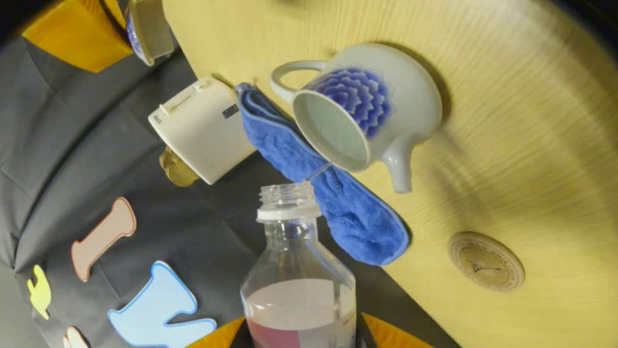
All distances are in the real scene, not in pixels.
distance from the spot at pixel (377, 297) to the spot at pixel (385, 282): 4.3 centimetres
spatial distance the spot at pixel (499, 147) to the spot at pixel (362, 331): 15.4 centimetres
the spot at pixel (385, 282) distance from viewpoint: 49.1 centimetres
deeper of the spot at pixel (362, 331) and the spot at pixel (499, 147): the spot at pixel (499, 147)
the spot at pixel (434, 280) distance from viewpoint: 31.9 centimetres
